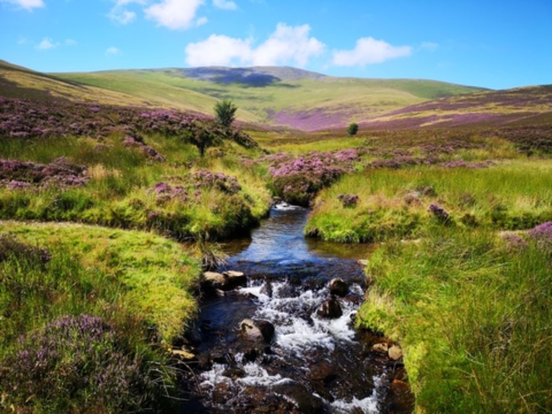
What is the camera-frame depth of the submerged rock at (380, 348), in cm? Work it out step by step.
Edges: (372, 346), (388, 349)
Physical size parallel to the image plane ~ 33.0 cm
Size in the image = sqrt((388 - 372)**2 + (349 - 346)**2) = 16 px
Focal length ~ 360 px
Distance = focal length * physical size / size in the image = 360 * 33.0 / 16 = 742.5 cm
